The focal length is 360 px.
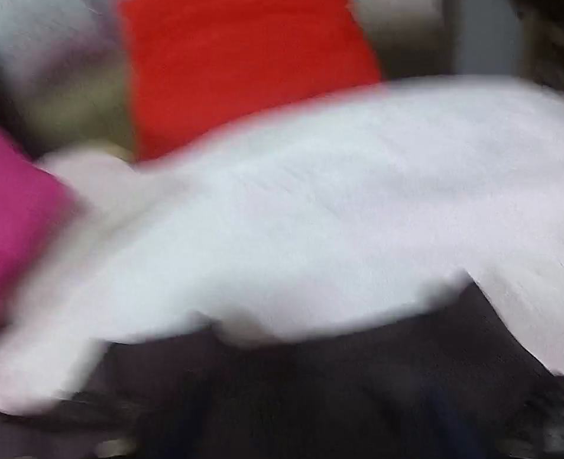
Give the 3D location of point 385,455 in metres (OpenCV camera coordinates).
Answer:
(0.048, 0.106, 0.144)

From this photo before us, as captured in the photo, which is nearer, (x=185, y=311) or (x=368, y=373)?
(x=368, y=373)

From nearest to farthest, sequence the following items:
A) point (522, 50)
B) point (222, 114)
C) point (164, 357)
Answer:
point (164, 357), point (222, 114), point (522, 50)

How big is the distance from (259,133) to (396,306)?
0.959 feet

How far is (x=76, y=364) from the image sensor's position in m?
0.26

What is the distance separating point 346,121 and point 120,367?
34.5 cm

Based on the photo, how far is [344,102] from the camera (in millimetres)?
449

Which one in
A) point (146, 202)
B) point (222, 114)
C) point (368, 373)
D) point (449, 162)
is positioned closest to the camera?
point (368, 373)

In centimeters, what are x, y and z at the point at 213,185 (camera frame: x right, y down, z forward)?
(-7.3, -4.8, 38.2)

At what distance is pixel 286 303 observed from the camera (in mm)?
244

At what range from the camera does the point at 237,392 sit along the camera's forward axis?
0.633 ft

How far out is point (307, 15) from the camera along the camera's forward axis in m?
0.50

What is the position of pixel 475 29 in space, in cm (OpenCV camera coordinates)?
(42.0, -47.3, 65.3)

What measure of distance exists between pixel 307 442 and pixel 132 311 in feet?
0.61

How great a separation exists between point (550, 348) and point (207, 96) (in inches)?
20.25

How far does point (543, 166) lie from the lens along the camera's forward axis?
0.28 m

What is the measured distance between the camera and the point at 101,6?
58.0 cm

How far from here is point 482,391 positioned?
5.71 inches

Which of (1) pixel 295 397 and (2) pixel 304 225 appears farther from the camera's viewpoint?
(2) pixel 304 225

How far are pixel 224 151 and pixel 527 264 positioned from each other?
34.3 centimetres

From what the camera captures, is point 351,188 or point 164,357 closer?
point 164,357

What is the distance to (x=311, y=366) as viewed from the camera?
0.20 meters

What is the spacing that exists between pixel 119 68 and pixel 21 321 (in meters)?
0.57
